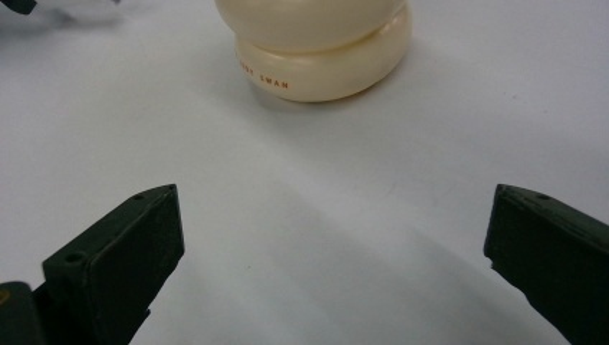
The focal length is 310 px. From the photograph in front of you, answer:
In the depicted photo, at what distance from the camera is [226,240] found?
14.0 cm

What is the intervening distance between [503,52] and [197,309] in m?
0.20

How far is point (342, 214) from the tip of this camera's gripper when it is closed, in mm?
29

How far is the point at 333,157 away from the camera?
155 millimetres

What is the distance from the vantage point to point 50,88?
0.24m

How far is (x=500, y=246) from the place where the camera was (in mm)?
81

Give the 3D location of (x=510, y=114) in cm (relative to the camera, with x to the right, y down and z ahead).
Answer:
(10.1, -2.8, 15.2)

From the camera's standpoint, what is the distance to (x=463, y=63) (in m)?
0.18

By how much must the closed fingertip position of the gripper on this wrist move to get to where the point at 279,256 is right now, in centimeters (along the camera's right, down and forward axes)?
(-1.9, 2.9, 1.9)

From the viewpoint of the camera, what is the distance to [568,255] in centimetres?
6.4

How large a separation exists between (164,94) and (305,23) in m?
0.12

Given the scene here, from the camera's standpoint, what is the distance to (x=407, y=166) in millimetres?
146

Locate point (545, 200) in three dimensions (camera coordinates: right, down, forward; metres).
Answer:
(0.057, 0.007, 0.073)

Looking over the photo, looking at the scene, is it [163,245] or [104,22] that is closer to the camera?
[163,245]

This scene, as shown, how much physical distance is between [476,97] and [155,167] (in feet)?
0.58

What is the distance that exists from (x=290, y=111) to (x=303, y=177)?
4.6 cm

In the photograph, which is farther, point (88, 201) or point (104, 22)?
point (104, 22)

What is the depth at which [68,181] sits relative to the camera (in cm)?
17.8

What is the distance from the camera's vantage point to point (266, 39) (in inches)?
5.65

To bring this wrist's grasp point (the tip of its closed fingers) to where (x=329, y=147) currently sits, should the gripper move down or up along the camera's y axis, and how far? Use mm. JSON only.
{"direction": "up", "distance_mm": 19}

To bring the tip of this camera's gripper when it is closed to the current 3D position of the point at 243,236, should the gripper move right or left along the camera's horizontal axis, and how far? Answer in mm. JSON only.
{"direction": "left", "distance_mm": 36}

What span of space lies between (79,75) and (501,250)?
293 mm

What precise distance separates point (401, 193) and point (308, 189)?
4.2 centimetres

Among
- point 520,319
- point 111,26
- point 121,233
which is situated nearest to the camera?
point 121,233

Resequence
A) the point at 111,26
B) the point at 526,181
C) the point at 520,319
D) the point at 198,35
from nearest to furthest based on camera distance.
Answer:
the point at 520,319 → the point at 526,181 → the point at 198,35 → the point at 111,26

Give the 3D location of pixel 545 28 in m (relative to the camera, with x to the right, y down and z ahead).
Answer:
(0.141, -0.084, 0.181)
